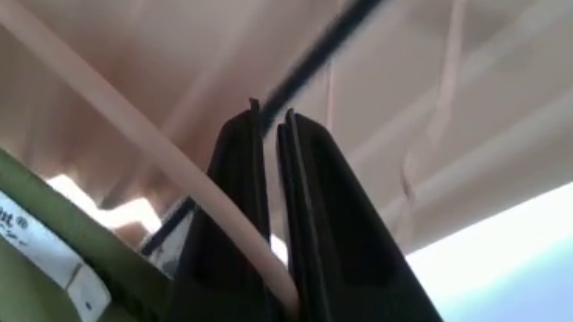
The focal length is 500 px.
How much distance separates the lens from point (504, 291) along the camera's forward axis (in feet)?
3.608

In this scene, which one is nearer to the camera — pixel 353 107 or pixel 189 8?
pixel 189 8

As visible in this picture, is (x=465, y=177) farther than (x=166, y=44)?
Yes

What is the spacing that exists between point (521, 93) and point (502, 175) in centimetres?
27.1

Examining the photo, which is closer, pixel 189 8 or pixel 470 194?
pixel 189 8

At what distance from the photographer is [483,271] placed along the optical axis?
3.745 ft

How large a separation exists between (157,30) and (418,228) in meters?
0.881

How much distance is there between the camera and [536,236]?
106.4 centimetres

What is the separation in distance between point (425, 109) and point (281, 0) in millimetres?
392

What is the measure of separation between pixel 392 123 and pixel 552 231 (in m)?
0.377

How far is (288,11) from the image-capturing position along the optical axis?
2.402ft

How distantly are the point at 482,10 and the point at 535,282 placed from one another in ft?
1.900

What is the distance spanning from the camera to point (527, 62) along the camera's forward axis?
0.875m

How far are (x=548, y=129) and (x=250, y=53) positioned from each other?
592 mm

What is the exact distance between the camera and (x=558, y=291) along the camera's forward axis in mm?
1015

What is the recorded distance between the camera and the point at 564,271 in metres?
1.013

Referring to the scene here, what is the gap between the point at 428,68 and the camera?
0.887 m

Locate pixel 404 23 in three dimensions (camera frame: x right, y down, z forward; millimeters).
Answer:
(179, -209, 786)

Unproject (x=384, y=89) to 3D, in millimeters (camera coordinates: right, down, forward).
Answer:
(174, -129, 924)

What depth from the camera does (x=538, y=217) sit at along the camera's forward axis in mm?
1065

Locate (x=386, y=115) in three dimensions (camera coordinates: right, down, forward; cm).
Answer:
(19.0, -8.8, 99.4)
